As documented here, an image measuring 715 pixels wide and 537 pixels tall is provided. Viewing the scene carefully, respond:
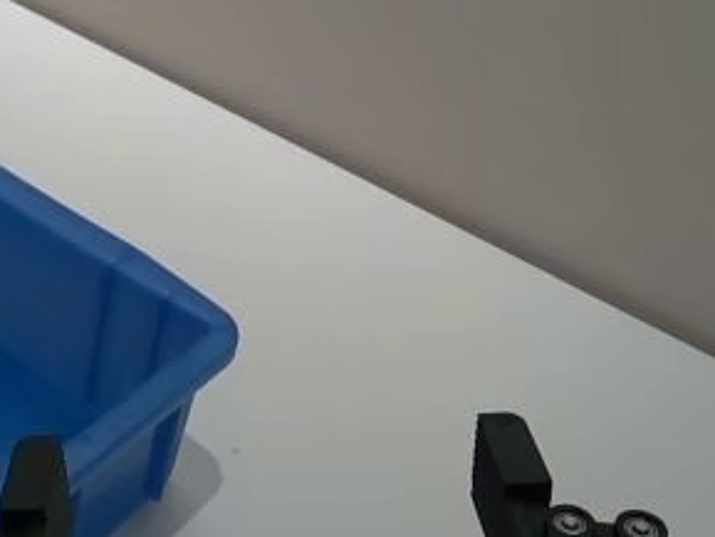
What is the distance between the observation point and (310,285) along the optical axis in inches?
18.38

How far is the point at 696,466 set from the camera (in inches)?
17.39

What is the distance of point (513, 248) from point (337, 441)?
0.198 metres

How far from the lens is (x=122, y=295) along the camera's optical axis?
1.068ft

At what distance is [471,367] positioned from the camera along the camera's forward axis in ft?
1.487

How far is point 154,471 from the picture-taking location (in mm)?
330

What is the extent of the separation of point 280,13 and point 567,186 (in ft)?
0.607

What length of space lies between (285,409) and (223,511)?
0.060m

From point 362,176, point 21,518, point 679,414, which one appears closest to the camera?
point 21,518

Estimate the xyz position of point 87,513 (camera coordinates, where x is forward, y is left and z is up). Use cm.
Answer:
(29.3, 8.2, -7.4)

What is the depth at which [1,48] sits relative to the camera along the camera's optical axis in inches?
22.37

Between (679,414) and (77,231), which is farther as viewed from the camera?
(679,414)

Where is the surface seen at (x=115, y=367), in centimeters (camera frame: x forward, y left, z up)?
(34.2, 8.6, -3.5)

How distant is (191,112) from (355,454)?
0.862 ft

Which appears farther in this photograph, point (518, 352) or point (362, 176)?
point (362, 176)

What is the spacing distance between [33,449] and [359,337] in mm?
294

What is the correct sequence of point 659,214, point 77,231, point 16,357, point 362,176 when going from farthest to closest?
point 362,176 → point 659,214 → point 16,357 → point 77,231

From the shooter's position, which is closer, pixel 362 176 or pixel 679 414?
pixel 679 414

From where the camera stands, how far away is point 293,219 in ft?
1.666

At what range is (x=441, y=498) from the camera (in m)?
0.384

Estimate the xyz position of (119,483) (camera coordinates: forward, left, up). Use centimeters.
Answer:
(30.7, 7.6, -6.8)

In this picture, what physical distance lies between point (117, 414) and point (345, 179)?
30.5 centimetres

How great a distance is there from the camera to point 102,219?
0.461m
